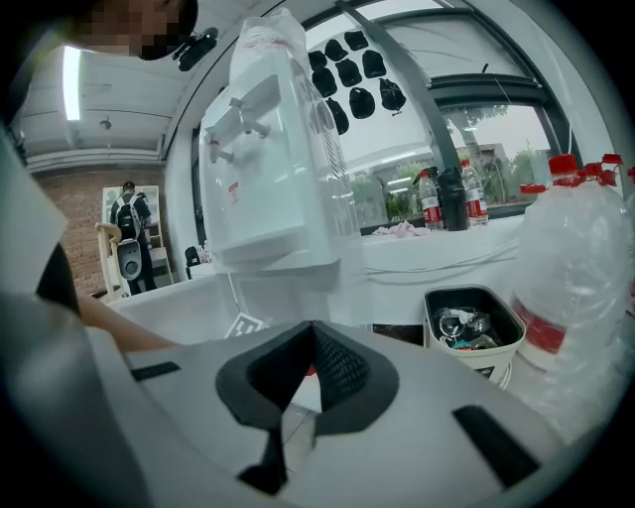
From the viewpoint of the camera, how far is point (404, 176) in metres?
0.67

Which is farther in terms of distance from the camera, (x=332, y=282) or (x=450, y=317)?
(x=450, y=317)

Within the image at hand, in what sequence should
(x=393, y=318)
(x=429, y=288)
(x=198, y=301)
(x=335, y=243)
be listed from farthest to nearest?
(x=393, y=318) > (x=429, y=288) > (x=198, y=301) > (x=335, y=243)

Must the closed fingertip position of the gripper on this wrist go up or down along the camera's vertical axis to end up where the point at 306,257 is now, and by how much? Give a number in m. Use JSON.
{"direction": "up", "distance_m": 0.044}

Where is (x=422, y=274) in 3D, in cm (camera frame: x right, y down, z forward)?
(31.2, 7.1, 38.9)

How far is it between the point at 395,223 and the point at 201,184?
0.73 meters

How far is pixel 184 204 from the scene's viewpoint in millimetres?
1642

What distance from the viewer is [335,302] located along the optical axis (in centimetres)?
24.0

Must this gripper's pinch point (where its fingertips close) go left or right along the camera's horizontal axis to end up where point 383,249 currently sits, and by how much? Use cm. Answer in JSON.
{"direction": "right", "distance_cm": 20.9}

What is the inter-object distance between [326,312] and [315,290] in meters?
0.04

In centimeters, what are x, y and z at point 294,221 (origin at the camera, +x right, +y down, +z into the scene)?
(-3.6, -4.5, 23.0)

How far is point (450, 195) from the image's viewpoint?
0.36 metres

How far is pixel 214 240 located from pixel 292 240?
0.23 meters

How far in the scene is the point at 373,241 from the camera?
481 millimetres

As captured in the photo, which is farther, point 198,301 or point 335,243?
point 198,301

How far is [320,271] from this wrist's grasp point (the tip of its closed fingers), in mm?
134

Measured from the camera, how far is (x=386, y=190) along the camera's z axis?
73.5cm

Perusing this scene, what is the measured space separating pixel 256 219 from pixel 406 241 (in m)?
0.40

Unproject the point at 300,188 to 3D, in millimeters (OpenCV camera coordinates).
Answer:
(-23, -83, 189)

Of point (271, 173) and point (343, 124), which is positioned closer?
point (271, 173)

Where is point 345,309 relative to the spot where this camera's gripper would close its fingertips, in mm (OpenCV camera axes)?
(54, 43, 128)

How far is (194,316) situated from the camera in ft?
0.94

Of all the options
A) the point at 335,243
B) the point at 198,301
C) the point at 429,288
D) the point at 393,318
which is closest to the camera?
the point at 335,243

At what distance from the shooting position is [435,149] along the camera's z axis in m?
0.50

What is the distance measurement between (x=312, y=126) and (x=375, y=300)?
49.9cm

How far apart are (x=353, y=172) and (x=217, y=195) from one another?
73.4 centimetres

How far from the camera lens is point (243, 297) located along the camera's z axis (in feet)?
1.13
